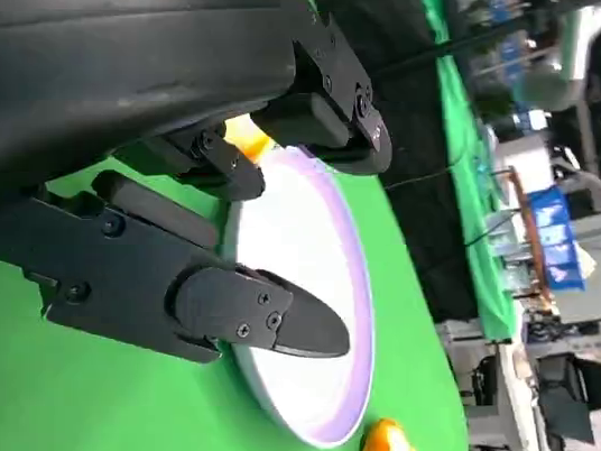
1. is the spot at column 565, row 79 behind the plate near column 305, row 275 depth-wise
Yep
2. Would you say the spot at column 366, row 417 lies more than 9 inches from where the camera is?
Yep
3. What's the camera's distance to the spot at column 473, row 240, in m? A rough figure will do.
Close to 0.94 meters.
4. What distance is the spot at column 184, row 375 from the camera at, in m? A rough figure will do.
Looks like 0.21 meters.
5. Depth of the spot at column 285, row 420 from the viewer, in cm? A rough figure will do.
It's roughly 23 centimeters from the lens.
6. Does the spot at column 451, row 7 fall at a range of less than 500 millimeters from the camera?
Nope
